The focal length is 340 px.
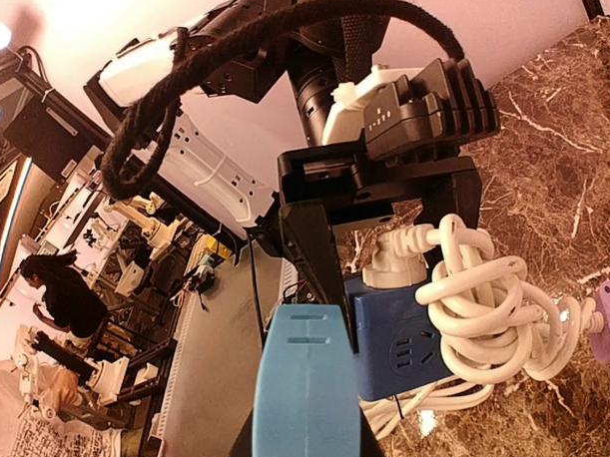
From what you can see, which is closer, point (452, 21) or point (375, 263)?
point (375, 263)

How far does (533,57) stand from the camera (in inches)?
19.47

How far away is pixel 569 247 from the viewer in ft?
0.95

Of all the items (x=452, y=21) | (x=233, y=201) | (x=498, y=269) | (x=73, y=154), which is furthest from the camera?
(x=73, y=154)

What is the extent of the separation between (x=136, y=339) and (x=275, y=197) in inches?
113.65

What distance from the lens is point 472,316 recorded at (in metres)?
0.13

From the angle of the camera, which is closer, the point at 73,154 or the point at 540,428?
the point at 540,428

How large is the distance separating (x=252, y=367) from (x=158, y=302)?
10.428 feet

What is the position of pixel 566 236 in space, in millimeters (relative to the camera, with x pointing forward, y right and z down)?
(297, 284, 8)

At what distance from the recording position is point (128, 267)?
3.25 meters

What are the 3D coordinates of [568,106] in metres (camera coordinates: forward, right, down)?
(0.379, 0.389, -0.181)

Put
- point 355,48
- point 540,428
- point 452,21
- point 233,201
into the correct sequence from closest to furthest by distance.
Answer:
point 355,48 → point 540,428 → point 233,201 → point 452,21

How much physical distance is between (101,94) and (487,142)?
541 millimetres

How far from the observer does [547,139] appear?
38.5 centimetres

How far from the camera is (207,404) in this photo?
0.56m

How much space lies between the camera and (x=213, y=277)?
856 millimetres

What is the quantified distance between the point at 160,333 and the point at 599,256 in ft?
11.05

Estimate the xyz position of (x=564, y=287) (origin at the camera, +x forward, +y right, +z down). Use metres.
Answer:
(0.271, 0.260, 0.058)

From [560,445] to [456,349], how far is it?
0.20 m

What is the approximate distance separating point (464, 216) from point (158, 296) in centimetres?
360.5

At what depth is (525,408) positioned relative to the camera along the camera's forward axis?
0.768 ft

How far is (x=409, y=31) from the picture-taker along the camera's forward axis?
0.52m

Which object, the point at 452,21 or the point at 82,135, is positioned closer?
the point at 452,21
